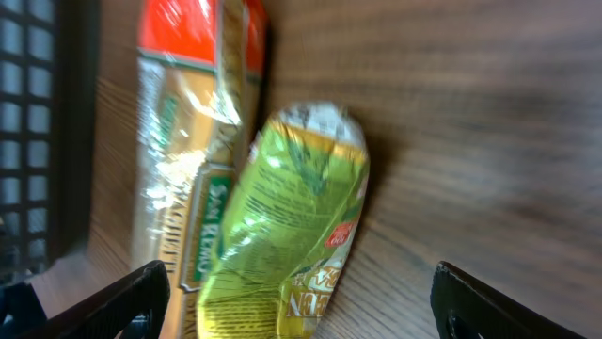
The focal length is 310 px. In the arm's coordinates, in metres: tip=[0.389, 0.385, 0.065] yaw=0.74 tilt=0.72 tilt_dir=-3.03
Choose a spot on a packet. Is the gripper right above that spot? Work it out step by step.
Packet: at (292, 217)
Where the gripper would land: (380, 235)
Gap right in the image ≈ -0.018 m
Gap up in the image ≈ 0.015 m
Image right, in the arm's axes = (cos(yaw), sin(yaw)) = (cos(0.74), sin(0.74)) = (0.738, 0.674)
Image up, in the arm's axes = (-sin(yaw), cos(yaw)) = (-0.674, 0.738)
Move = gap right × image right + gap up × image up = -0.018 × (0.738, 0.674) + 0.015 × (-0.674, 0.738) = (-0.023, -0.001) m
Goal = tip + move = (0.389, 0.385) + (-0.023, -0.001) = (0.366, 0.384) m
Length of the move = √((-0.023)² + (-0.001)²) = 0.023 m
Lined up (within 0.02 m)? 0.023 ≥ 0.02, so no
